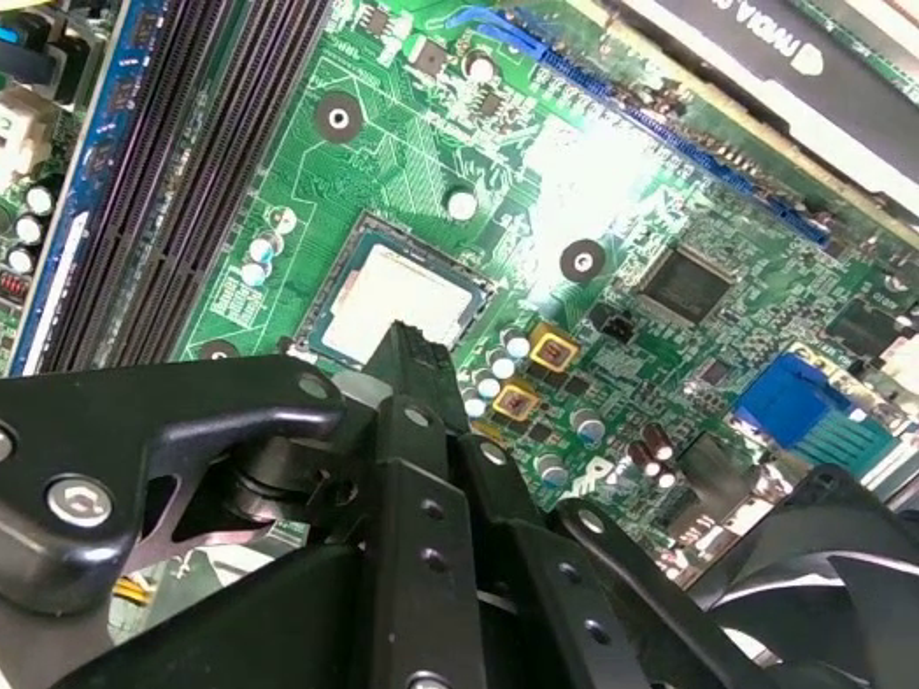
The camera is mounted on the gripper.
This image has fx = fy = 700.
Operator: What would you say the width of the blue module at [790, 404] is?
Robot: ~20 mm
